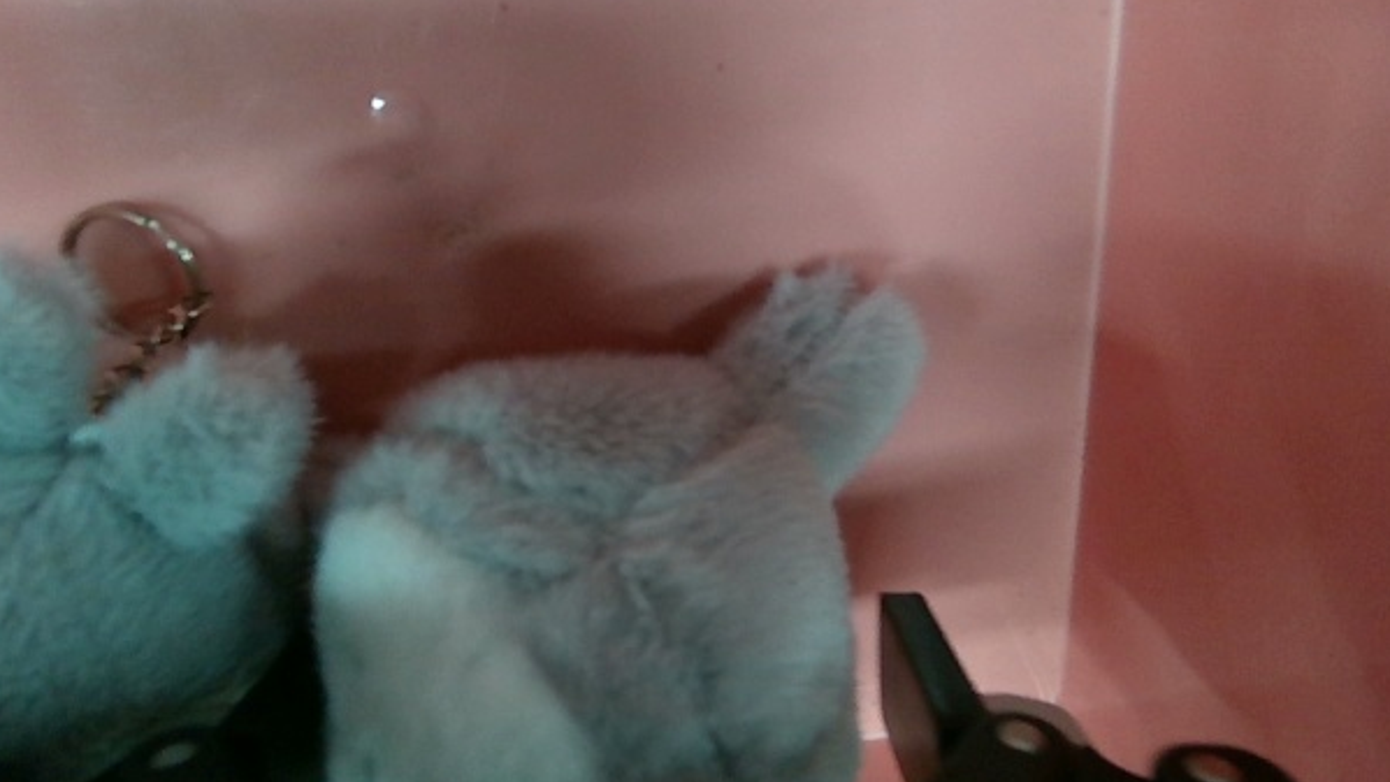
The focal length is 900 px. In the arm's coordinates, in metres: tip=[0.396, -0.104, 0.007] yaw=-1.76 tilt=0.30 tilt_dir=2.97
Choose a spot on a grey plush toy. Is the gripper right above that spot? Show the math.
Grey plush toy: at (585, 634)
Where the gripper would land: (628, 574)
Offset right in the picture ~ -0.001 m
Offset up in the picture ~ 0.042 m, ignoring height (the point only appears below the landing spot because of the viewpoint)
Picture right, in the arm's axes = (cos(yaw), sin(yaw)) = (cos(-1.76), sin(-1.76)) = (-0.188, -0.982)
Picture up, in the arm's axes = (-sin(yaw), cos(yaw)) = (0.982, -0.188)
Move = offset right * picture right + offset up * picture up = -0.001 * (-0.188, -0.982) + 0.042 * (0.982, -0.188) = (0.041, -0.007) m
New position = tip + move = (0.396, -0.104) + (0.041, -0.007) = (0.437, -0.111) m
Length of the move = sqrt(0.041**2 + (-0.007)**2) = 0.042 m
Lined up (within 0.02 m)? 0.042 >= 0.02, so no
